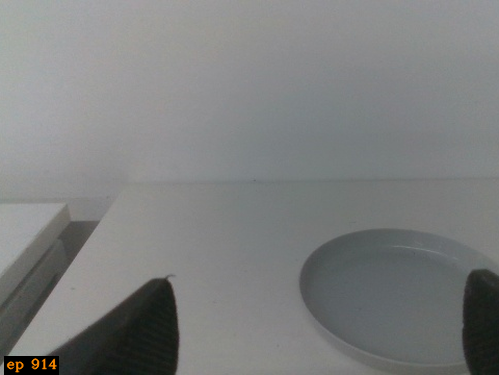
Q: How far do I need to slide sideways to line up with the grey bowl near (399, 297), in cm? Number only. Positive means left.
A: -7.7
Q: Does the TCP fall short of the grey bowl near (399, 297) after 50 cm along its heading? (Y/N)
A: N
